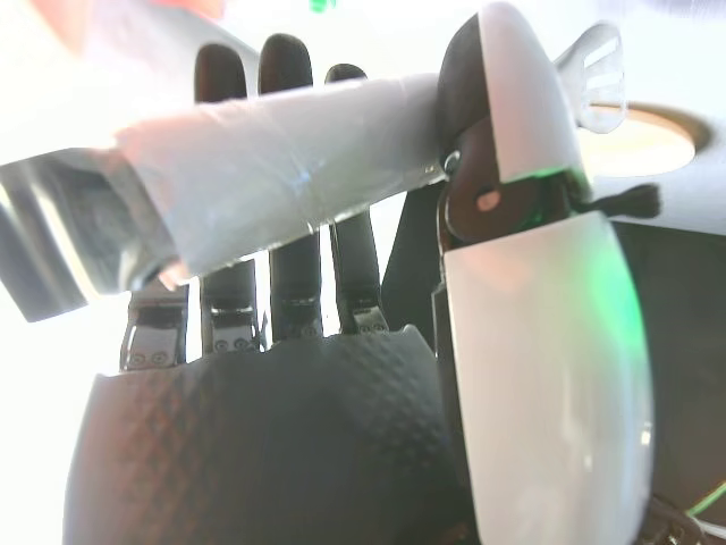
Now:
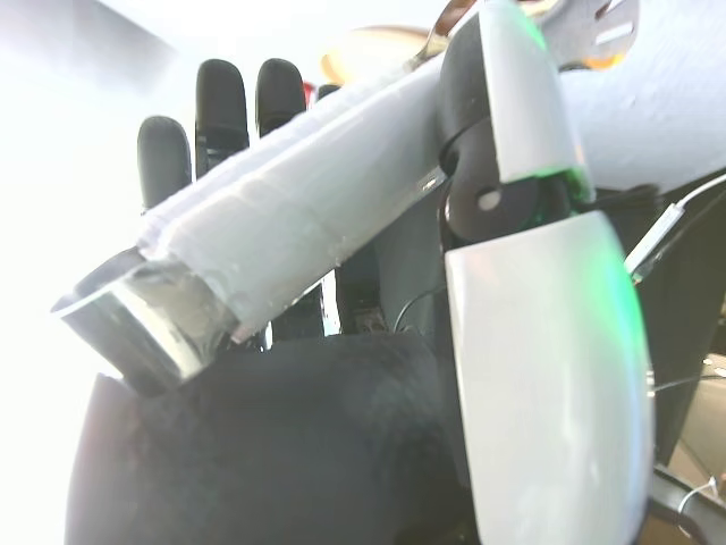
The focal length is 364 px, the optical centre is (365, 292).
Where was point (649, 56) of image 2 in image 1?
out of view
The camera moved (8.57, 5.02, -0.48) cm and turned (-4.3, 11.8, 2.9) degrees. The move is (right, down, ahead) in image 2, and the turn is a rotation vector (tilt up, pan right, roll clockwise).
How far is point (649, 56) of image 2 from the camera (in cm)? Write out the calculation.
In image 1: out of view, so can't triangulate
Depth ≈ 23.0 cm
